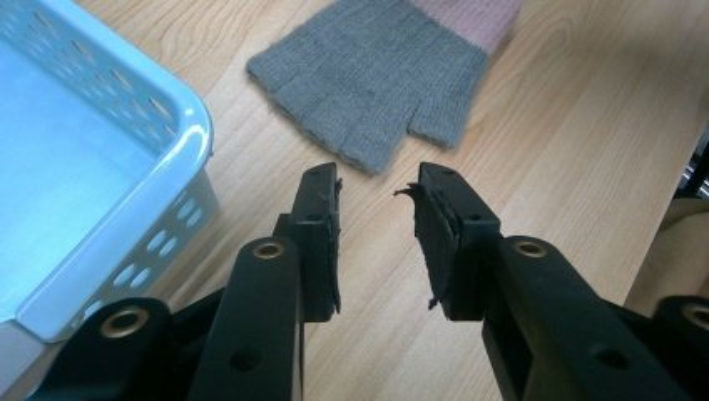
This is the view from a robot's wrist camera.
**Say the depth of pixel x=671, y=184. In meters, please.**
0.227

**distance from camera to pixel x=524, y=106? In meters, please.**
0.224

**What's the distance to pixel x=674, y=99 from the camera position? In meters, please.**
0.249

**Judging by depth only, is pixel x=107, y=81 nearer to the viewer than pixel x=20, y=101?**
Yes.

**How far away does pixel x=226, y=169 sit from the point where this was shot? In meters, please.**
0.179

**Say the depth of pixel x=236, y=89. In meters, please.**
0.193

